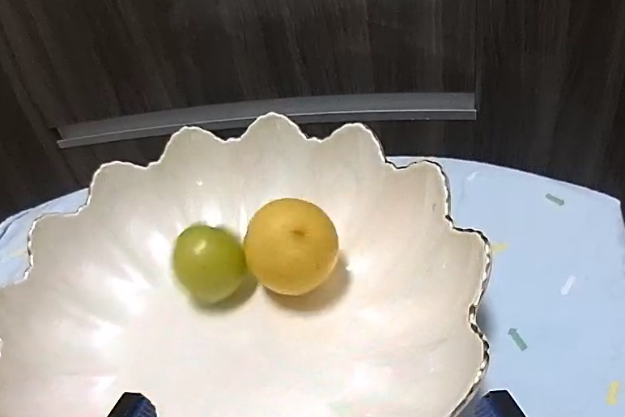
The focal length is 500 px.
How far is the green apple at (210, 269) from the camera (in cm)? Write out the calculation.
Physical size: about 5.1 cm
Edge pixels: (200, 223), (218, 304)
Size in the image = sqrt((218 - 200)^2 + (304 - 223)^2) = 83 px
Distance = focal length * physical size / size in the image = 500 * 5.1 / 83 = 30.7 cm
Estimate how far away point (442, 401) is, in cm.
20.4
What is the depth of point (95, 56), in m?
0.552
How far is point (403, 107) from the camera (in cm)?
55.6
